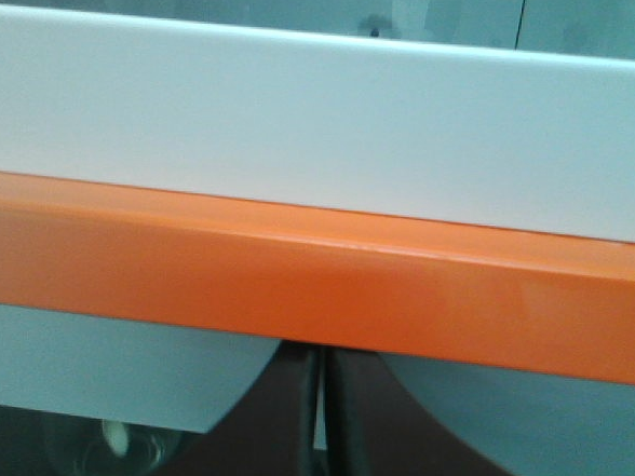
Need depth of the spot at pixel <212, 124> from the camera.
A) 11.6 centimeters
B) 5.3 centimeters
C) 1.1 centimeters
D) 2.4 centimeters
A
Let me know the depth of the spot at pixel <113, 221>.
A) 5.0 centimeters
B) 10.4 centimeters
C) 21.7 centimeters
B
i need the depth for the spot at pixel <217, 239>
A) 5.8 centimeters
B) 10.3 centimeters
B
is the spot at pixel <121, 184> more distant from the lens than the spot at pixel <510, 446>
A) No
B) Yes
A
Can you see whether the spot at pixel <450, 420> or the spot at pixel <360, 122> is farther from the camera?
A) the spot at pixel <450, 420>
B) the spot at pixel <360, 122>
A
